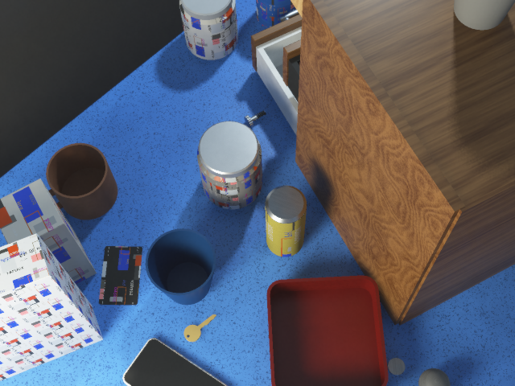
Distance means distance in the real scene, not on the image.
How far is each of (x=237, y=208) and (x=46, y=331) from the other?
0.326 meters

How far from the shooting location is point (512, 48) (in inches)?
30.76

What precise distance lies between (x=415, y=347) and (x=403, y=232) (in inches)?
10.13

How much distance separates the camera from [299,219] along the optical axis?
1002 mm

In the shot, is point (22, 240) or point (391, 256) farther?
point (391, 256)

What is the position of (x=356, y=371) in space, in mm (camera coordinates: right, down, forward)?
(131, 236, 1044)

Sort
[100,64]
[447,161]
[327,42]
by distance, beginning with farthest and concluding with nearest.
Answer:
[100,64], [327,42], [447,161]

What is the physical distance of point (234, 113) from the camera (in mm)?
1213

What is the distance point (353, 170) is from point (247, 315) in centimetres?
27.7

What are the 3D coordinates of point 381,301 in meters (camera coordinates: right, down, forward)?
(0.169, 0.150, 1.084)

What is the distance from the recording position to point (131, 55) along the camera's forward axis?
5.054 feet

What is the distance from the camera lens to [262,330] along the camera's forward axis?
107.3 centimetres

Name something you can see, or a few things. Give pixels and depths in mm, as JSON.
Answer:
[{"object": "card", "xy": [121, 275], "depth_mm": 1109}, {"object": "coin", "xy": [396, 366], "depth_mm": 1046}]

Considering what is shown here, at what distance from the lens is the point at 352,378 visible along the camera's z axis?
1.040 metres

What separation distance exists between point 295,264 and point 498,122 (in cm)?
43.6

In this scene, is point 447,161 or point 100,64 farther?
point 100,64

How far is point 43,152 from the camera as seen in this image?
1193 mm

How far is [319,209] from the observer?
1.144 m
